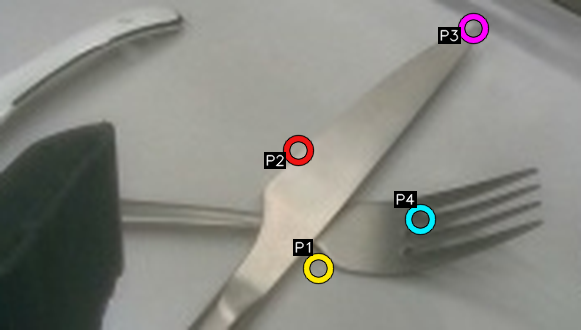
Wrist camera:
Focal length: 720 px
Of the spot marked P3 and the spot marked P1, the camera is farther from the spot marked P3.
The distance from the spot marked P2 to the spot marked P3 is 8.0 centimetres.
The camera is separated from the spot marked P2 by 22.9 centimetres.
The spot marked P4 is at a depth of 20.7 centimetres.
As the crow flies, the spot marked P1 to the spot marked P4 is 3.2 centimetres.
